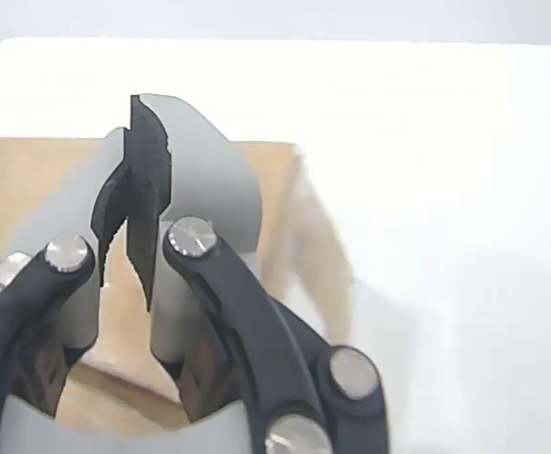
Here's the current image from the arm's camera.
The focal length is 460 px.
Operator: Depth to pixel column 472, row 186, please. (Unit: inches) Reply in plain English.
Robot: Around 14.2 inches.
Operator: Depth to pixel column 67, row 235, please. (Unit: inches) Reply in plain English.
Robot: Around 3.2 inches.
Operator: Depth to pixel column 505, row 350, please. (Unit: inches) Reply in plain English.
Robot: Around 12.4 inches.
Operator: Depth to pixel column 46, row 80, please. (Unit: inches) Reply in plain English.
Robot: Around 22.8 inches.
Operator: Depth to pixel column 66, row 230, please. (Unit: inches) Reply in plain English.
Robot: Around 3.4 inches.
